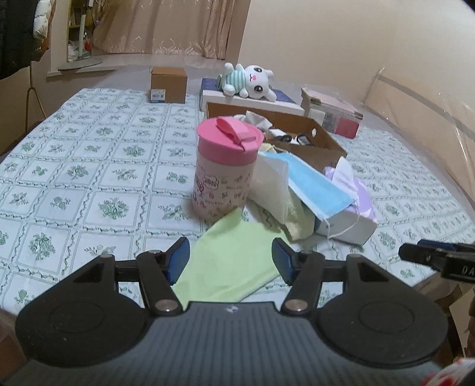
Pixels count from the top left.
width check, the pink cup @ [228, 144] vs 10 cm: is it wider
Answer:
No.
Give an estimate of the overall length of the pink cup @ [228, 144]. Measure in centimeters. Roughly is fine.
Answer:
14 cm end to end.
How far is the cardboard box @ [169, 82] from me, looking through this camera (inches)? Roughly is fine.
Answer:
25 in or so.
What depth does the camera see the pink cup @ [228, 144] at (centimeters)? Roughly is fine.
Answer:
That's 26 cm.
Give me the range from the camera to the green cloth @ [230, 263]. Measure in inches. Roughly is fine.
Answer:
About 11 in from the camera.
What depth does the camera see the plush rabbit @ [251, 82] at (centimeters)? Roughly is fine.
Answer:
Maybe 65 cm.
